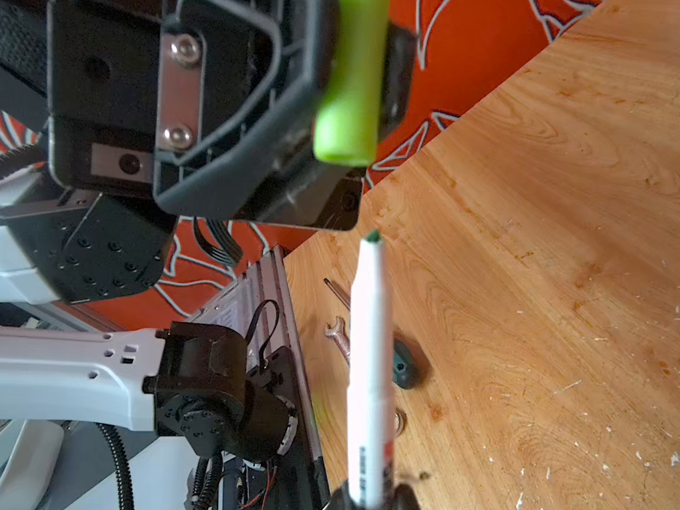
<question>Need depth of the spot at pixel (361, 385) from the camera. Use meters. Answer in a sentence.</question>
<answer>The estimated depth of the spot at pixel (361, 385) from the camera is 0.078 metres.</answer>
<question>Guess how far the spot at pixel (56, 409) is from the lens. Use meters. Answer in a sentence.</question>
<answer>From the viewpoint of this photo, the spot at pixel (56, 409) is 0.305 metres away.</answer>
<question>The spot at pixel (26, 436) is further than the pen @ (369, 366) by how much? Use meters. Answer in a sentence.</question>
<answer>The spot at pixel (26, 436) sits deeper in the scene than the pen @ (369, 366), by 0.555 metres.</answer>
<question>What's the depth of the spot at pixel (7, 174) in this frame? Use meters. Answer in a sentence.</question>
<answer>The range from the camera to the spot at pixel (7, 174) is 0.236 metres.</answer>
